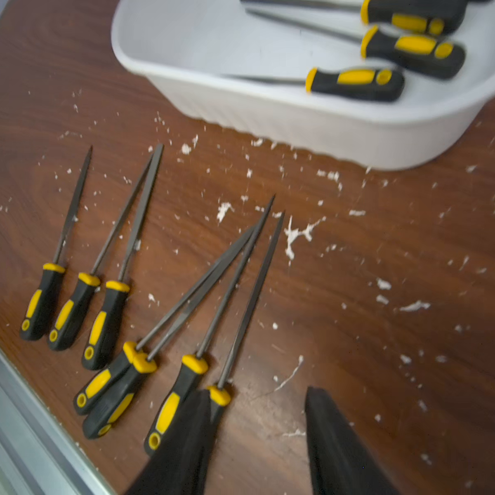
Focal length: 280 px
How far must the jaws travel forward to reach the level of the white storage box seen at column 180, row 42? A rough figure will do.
about 23 centimeters

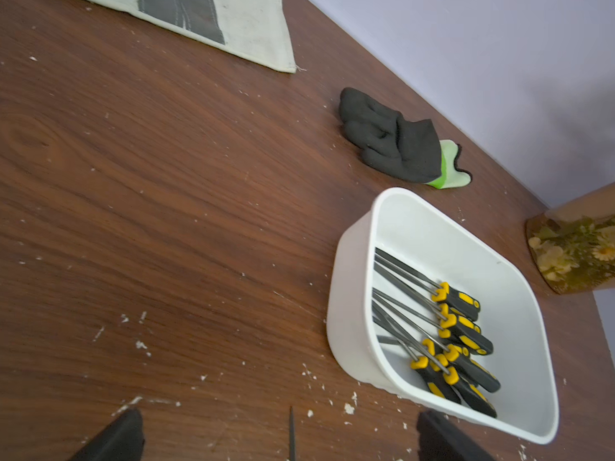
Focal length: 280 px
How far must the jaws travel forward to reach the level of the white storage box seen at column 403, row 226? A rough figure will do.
about 21 centimeters

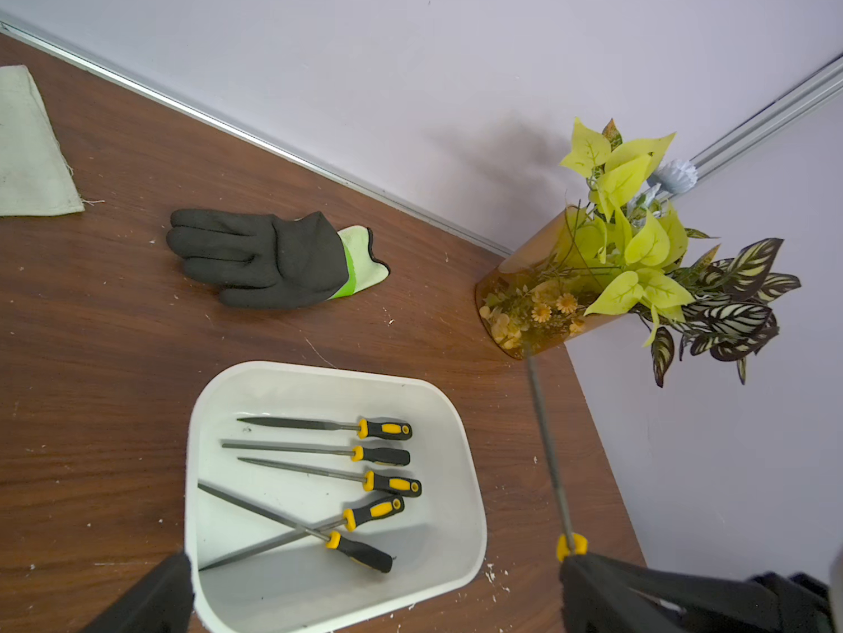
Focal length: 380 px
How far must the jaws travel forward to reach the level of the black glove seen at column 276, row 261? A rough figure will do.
about 32 centimeters

